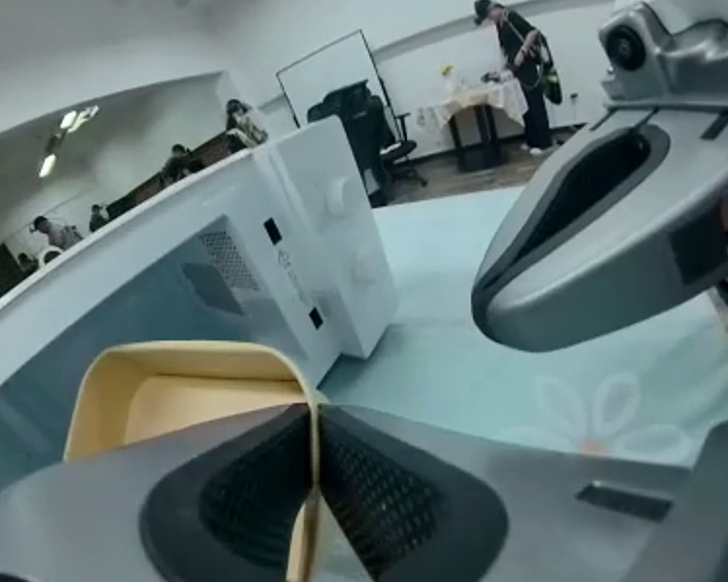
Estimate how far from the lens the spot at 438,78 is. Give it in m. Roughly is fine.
about 2.7 m
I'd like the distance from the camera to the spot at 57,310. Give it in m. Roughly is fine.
about 0.1 m
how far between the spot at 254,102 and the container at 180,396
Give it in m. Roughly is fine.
about 4.3 m
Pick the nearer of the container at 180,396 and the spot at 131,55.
the container at 180,396
